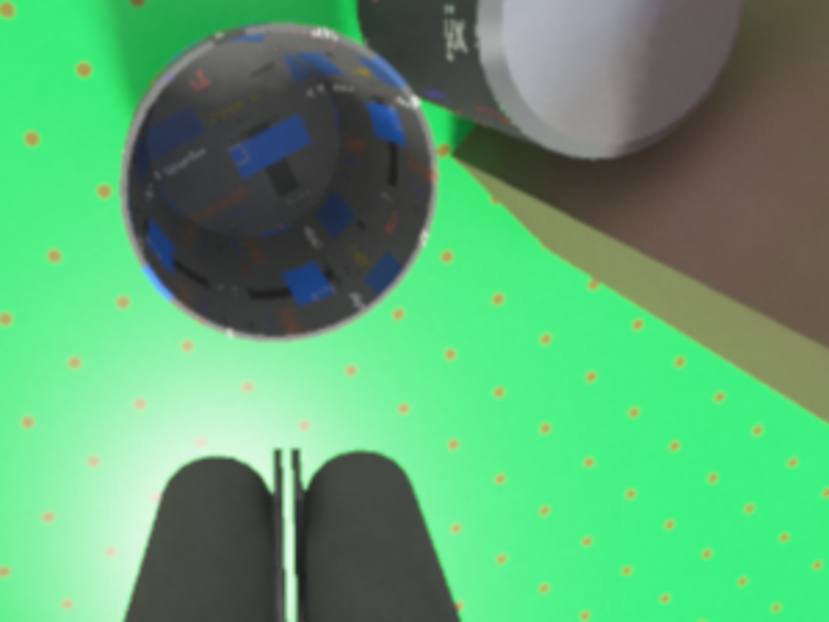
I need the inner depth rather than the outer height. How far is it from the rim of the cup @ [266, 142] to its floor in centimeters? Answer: ~8.3 cm
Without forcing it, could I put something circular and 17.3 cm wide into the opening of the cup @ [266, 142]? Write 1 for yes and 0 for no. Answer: 0
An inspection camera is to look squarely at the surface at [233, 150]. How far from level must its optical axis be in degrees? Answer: ~90°
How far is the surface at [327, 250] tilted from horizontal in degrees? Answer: ~84°
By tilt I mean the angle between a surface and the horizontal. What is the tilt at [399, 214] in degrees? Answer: ~87°
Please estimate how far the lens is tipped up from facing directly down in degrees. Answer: ~26°
